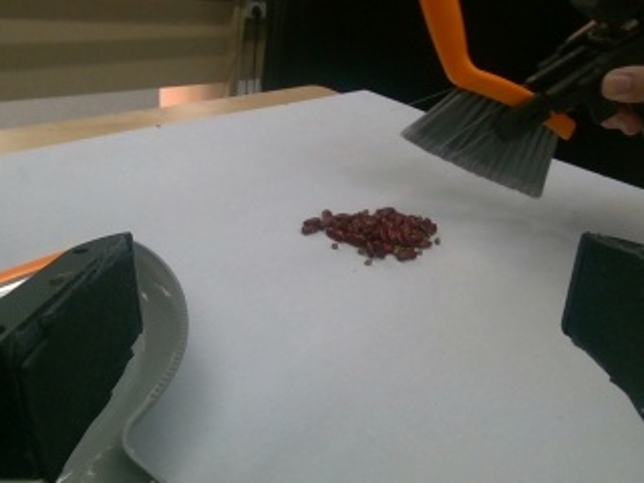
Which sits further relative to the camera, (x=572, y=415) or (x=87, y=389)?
(x=572, y=415)

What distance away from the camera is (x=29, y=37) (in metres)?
1.282

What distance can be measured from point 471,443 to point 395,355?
57 millimetres

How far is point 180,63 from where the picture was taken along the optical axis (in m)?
1.676

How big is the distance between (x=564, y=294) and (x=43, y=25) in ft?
5.179

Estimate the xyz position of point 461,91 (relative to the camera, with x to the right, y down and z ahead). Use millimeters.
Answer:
(114, -123, 362)

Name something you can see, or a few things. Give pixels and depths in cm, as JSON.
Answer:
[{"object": "bristles", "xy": [484, 137], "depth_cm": 37.0}]

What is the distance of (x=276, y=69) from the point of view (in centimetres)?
156.1

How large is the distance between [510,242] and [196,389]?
0.942ft

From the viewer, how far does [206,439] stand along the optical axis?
183mm

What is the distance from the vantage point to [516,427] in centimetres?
21.6

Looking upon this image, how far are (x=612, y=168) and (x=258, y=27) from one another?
151.1 cm

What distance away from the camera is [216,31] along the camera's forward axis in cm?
171.7

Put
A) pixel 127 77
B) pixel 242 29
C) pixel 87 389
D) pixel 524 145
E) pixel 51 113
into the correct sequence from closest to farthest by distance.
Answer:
pixel 87 389 < pixel 524 145 < pixel 51 113 < pixel 127 77 < pixel 242 29

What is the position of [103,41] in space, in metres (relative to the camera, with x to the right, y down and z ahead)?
(-0.738, -0.676, 1.439)

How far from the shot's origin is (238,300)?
0.842ft

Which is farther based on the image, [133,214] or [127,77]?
[127,77]

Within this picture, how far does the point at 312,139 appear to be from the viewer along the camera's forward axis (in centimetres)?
50.5
